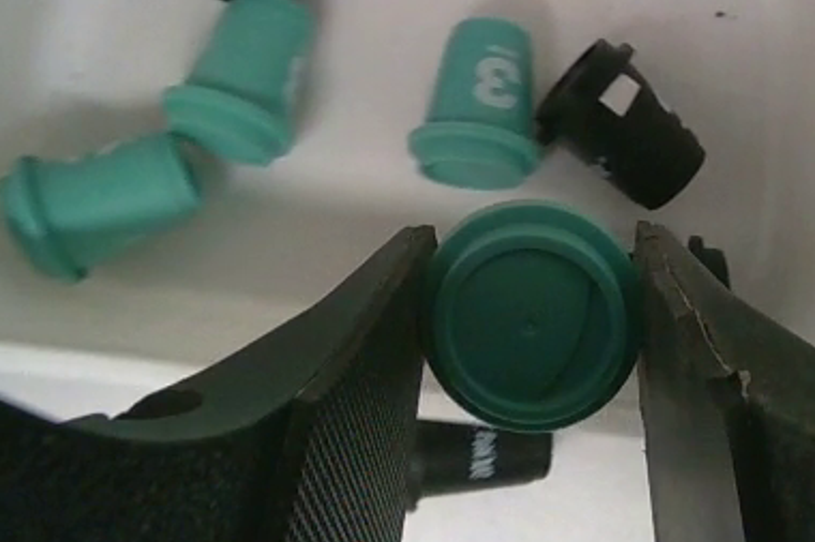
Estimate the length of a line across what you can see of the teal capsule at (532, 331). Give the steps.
Physical size ≈ 3.5 cm
Edges: (532, 202), (532, 431)
Size in the image = 431 − 202 = 229 px
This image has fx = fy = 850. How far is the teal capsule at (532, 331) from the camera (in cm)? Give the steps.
Depth = focal length × physical size ÷ size in the image = 850 × 3.5 ÷ 229 = 13.0 cm
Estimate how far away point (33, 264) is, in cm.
21.3
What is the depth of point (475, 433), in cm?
21.4
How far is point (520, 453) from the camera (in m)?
0.217
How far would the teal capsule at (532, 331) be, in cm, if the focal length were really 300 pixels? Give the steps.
Depth = focal length × physical size ÷ size in the image = 300 × 3.5 ÷ 229 = 4.6 cm
